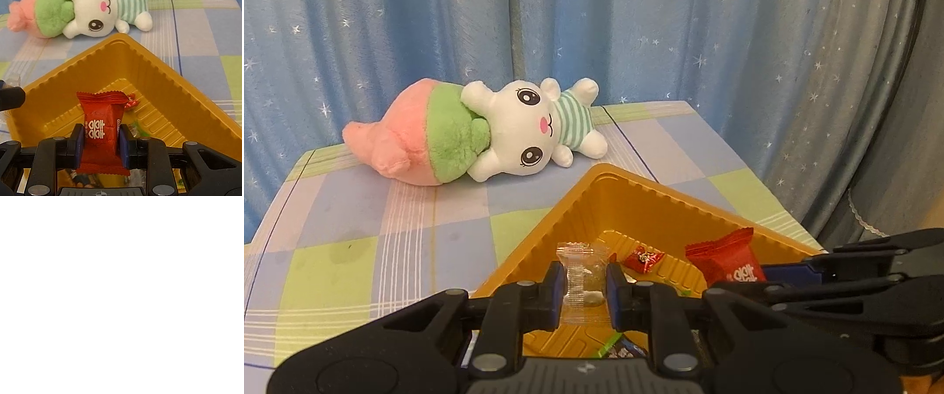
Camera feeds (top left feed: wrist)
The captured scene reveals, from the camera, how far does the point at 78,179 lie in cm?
23.4

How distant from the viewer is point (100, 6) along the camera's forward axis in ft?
1.240

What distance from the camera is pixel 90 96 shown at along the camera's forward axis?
0.479 ft

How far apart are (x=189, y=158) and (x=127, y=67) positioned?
257 mm

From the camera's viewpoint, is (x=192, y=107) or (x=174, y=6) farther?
(x=174, y=6)

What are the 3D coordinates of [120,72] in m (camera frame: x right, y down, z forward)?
(-0.001, -0.041, 0.341)

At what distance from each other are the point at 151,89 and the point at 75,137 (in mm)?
199

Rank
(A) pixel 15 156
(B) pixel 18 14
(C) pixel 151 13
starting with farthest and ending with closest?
1. (C) pixel 151 13
2. (B) pixel 18 14
3. (A) pixel 15 156

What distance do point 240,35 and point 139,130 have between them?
0.936ft

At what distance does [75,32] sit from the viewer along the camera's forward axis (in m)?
0.424

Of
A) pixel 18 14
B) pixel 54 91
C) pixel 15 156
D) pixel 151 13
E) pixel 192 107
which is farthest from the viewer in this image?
pixel 151 13

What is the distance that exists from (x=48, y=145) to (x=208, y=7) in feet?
1.613

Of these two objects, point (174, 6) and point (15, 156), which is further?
point (174, 6)

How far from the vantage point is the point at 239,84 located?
30.0cm

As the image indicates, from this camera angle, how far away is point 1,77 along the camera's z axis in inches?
16.46

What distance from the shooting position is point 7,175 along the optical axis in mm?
66

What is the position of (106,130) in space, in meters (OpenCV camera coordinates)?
(-0.009, 0.021, 0.136)

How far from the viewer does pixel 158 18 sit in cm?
44.6

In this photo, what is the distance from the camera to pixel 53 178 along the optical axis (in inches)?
2.54

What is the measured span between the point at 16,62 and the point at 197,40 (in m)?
0.392

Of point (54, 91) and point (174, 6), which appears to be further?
point (174, 6)

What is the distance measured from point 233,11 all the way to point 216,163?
1.542ft

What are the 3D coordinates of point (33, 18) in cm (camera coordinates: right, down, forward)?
(-17.8, -16.2, 38.9)
